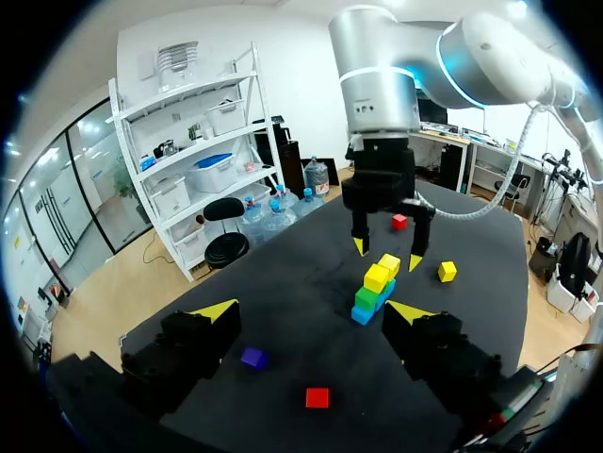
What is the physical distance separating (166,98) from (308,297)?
4.897ft

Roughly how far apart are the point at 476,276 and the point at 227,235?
133.0 cm

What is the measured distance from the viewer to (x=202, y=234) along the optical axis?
1.390m

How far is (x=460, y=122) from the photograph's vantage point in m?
1.893

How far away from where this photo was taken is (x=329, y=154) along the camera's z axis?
259.9cm

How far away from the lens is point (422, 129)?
6.634 feet

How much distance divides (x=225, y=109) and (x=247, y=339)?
142.9cm

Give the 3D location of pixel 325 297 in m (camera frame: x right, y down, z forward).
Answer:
(0.029, 0.131, 0.373)

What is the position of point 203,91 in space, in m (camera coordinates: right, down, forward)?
(-0.905, -1.182, 1.193)

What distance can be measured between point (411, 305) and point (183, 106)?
199.8 centimetres

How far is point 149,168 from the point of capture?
94.0 centimetres

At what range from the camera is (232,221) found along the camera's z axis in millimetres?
1441

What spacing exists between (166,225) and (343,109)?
2.563 meters

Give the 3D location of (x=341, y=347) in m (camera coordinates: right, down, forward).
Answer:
(0.051, 0.193, 0.284)

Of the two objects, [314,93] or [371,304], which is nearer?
[371,304]

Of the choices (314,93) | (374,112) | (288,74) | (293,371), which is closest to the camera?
(374,112)

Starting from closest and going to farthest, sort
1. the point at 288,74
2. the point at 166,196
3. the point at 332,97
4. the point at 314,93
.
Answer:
the point at 166,196
the point at 288,74
the point at 314,93
the point at 332,97

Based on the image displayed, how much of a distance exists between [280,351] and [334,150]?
8.944 ft

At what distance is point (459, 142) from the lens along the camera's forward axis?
1605 millimetres

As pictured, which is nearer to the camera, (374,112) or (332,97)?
(374,112)

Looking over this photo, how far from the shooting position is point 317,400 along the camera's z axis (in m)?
0.195

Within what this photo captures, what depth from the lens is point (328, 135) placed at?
2446mm

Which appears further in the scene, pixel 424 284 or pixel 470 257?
pixel 470 257
